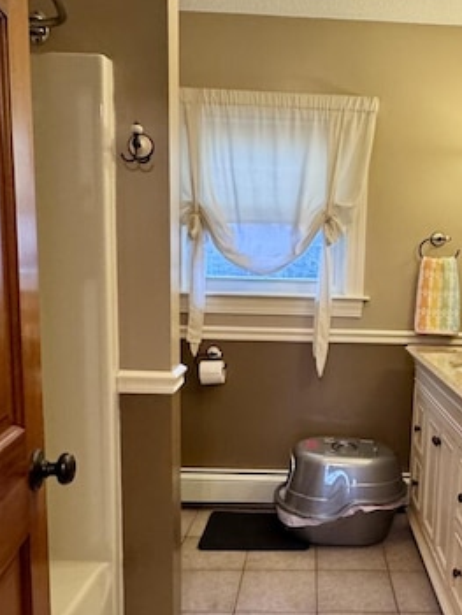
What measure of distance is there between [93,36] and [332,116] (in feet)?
4.94

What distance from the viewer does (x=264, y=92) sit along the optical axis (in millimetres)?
3150

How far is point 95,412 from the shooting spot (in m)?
1.91

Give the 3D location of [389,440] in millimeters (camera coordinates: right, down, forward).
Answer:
(884, 742, 3173)

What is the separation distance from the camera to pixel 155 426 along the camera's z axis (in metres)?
1.95

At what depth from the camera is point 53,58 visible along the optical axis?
1856mm

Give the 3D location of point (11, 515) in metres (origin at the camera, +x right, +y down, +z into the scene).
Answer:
(-0.32, 0.32, 0.97)

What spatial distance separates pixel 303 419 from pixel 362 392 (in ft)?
1.18

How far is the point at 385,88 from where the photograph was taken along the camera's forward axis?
10.2ft

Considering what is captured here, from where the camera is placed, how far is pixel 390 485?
109 inches

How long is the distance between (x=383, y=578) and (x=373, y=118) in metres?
2.23

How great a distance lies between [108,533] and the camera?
6.28ft

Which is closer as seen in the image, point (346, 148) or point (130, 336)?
point (130, 336)

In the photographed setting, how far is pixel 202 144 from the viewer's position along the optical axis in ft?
10.4

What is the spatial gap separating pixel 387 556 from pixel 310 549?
37cm

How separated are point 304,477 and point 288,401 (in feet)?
1.71

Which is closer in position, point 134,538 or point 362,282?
point 134,538

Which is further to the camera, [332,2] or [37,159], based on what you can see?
[332,2]

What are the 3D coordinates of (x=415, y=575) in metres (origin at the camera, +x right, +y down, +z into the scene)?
(0.83, 1.20, 2.50)

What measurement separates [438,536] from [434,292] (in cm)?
128

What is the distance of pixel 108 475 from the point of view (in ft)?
6.27
